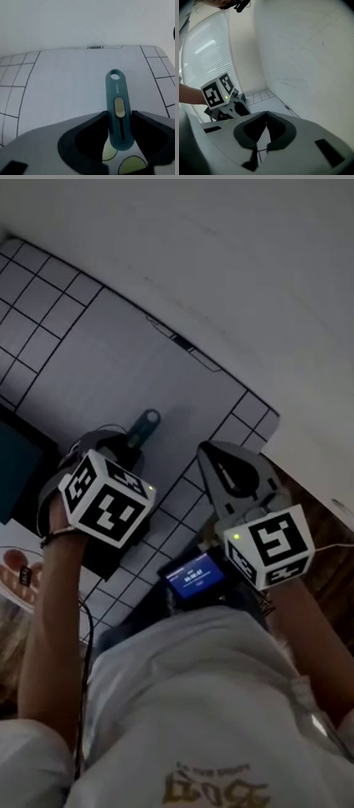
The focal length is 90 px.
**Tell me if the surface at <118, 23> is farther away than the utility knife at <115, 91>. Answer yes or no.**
yes

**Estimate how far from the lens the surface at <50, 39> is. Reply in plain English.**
The z-distance from the camera to the surface at <50, 39> is 20.5 centimetres.

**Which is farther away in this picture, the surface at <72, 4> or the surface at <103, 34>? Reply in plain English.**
Of the surface at <72, 4> and the surface at <103, 34>, the camera is farther from the surface at <103, 34>.

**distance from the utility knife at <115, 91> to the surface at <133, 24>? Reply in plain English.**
In the real scene, the utility knife at <115, 91> and the surface at <133, 24> are separated by 17.3 centimetres, point to point.

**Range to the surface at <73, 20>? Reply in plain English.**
The depth of the surface at <73, 20> is 15.9 centimetres.

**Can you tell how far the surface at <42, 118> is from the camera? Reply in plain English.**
Seen from the camera, the surface at <42, 118> lies at a depth of 16.0 centimetres.

